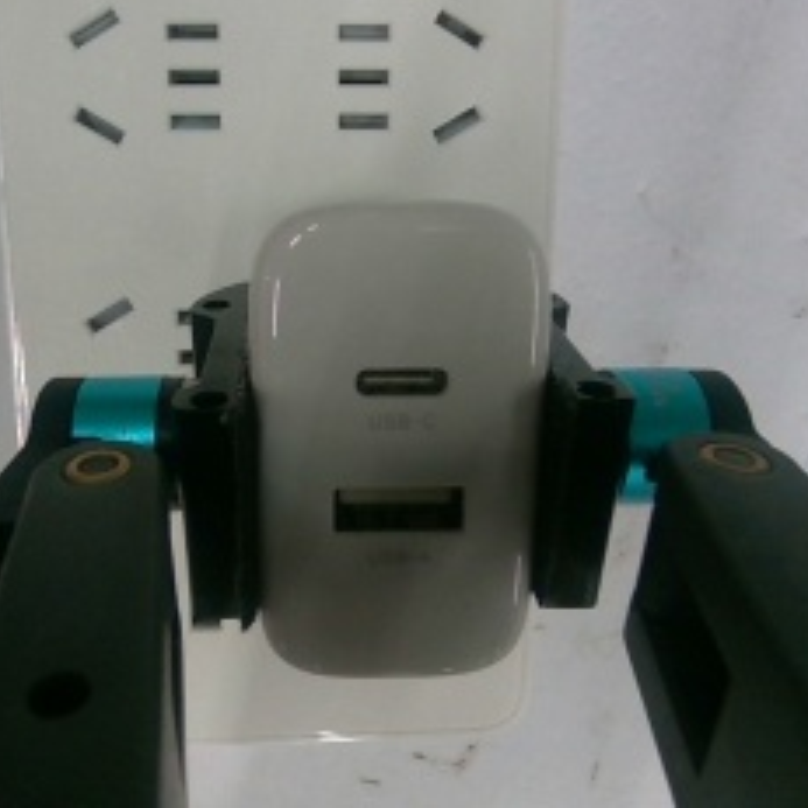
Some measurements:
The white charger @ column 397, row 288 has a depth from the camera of 86 millimetres.
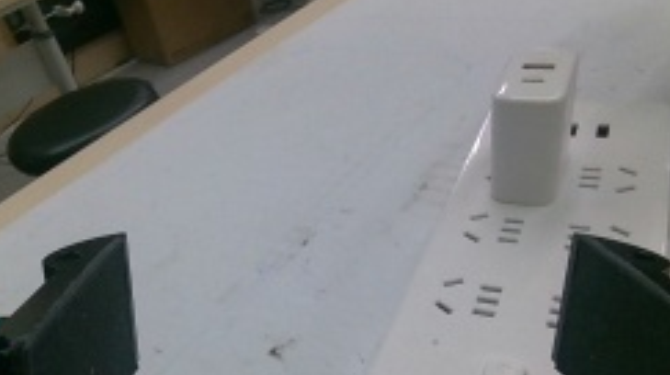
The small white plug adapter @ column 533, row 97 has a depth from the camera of 226 millimetres.
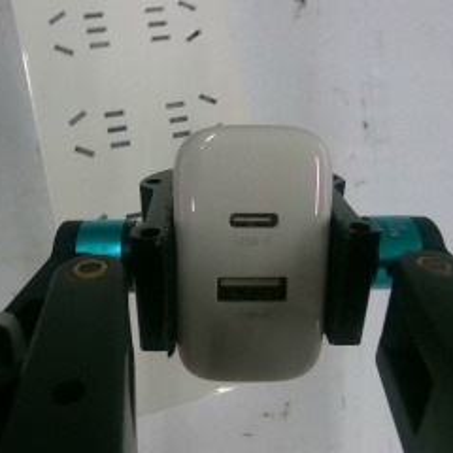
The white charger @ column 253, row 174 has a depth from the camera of 91 millimetres.
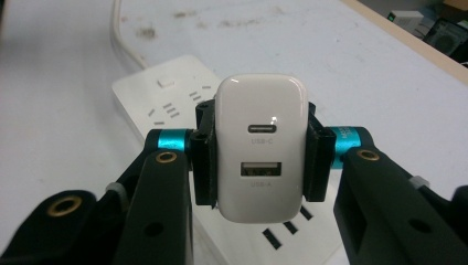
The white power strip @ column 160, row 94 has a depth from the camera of 210 millimetres.
